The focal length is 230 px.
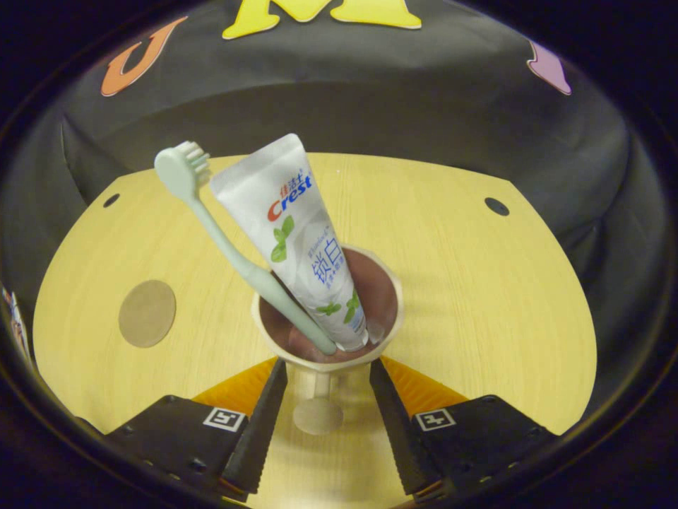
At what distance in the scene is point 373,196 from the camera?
331 mm

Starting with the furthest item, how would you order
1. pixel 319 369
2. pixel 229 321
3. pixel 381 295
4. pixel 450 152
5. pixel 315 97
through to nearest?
1. pixel 450 152
2. pixel 315 97
3. pixel 229 321
4. pixel 381 295
5. pixel 319 369

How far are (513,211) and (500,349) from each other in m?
0.316

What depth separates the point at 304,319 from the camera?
0.381 feet

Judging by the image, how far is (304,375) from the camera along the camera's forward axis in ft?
0.546

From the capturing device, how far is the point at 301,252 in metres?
0.095

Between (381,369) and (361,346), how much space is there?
0.034 meters

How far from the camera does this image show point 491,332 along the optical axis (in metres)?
0.197

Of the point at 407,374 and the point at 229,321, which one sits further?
the point at 229,321

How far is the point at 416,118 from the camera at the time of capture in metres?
0.327

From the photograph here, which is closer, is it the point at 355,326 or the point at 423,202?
the point at 355,326

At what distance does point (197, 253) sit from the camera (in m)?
0.242

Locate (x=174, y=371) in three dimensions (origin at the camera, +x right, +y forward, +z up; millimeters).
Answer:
(-161, 147, -130)

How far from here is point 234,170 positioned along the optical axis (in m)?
0.063

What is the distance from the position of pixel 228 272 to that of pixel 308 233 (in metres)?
0.175

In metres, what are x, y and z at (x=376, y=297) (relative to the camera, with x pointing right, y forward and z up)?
(0.024, 0.142, -0.032)

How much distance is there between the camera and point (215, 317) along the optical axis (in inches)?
7.61

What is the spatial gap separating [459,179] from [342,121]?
0.861 ft

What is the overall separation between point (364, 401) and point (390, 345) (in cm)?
6.5

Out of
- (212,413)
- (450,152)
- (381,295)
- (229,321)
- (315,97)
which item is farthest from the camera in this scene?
(450,152)

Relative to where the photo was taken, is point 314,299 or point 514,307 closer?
point 314,299

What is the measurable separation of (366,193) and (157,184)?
17.43 inches

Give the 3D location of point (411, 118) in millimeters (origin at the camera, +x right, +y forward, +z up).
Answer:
(135, 329, 285)
